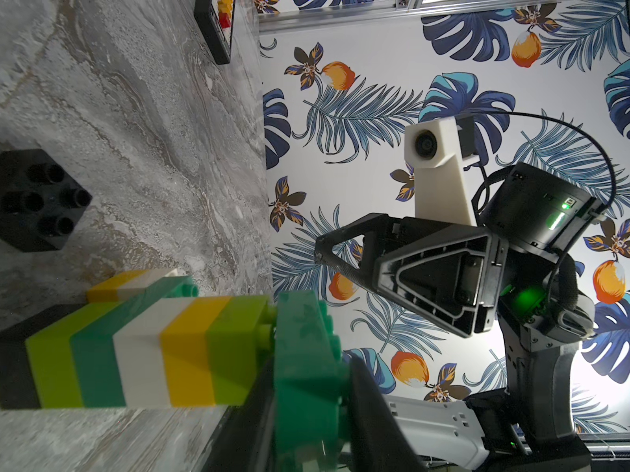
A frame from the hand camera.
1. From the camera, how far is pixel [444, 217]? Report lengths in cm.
22.2 cm
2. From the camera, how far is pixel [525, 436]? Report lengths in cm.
34.6 cm
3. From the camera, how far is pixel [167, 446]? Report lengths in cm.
23.1 cm
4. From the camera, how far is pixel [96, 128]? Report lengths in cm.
16.5 cm
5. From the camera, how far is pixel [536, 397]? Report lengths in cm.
30.7 cm
